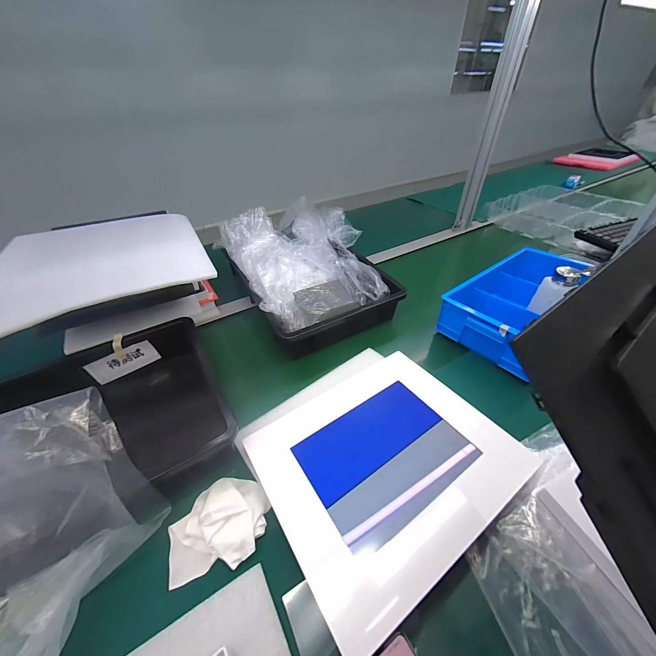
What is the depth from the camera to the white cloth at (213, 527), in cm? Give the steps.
Edge pixels: (168, 588), (264, 492)
Real size parallel to the image plane: about 16.2 cm
Size in the image = sqrt((264 - 168)^2 + (588 - 492)^2) = 136 px
Focal length: about 280 px
Distance from the camera = focal length * real size / size in the image = 280 * 16.2 / 136 = 33.4 cm
